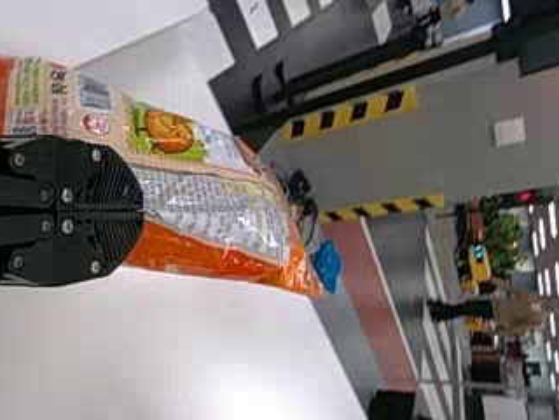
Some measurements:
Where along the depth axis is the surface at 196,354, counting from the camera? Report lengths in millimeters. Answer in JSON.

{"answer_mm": 418}

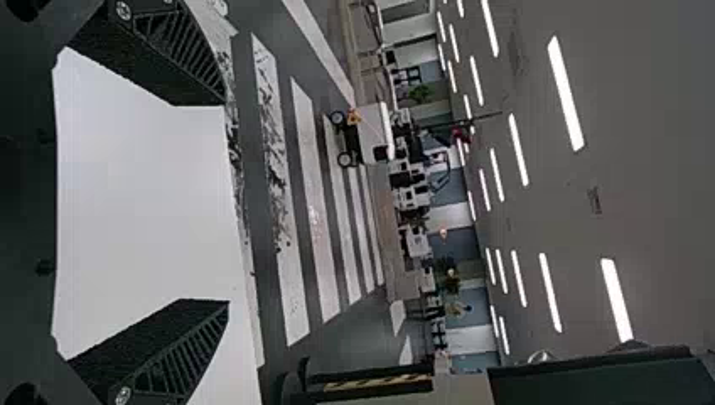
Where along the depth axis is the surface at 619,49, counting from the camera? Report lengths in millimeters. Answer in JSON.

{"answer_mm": 2847}

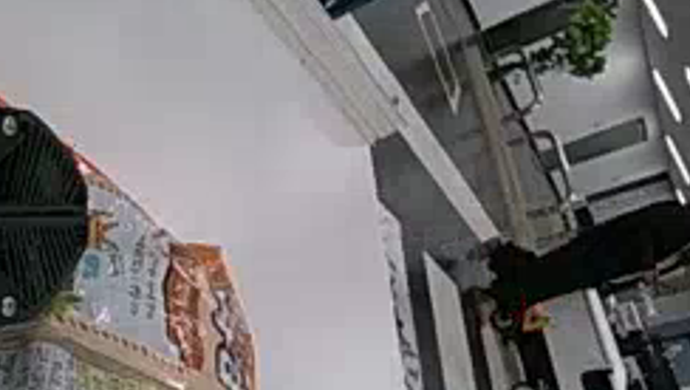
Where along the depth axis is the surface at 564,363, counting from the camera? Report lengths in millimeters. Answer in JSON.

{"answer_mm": 4183}

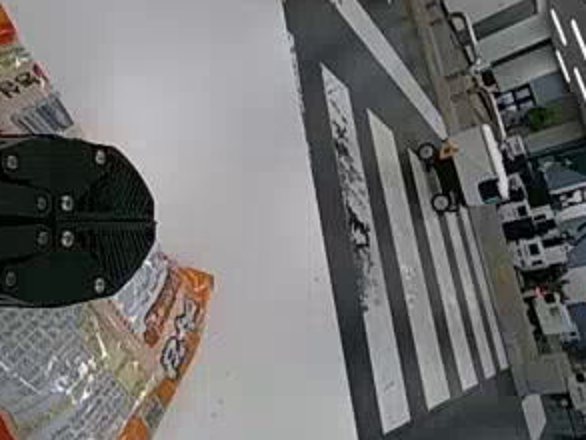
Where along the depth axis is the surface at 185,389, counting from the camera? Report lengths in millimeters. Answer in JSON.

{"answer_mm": 314}

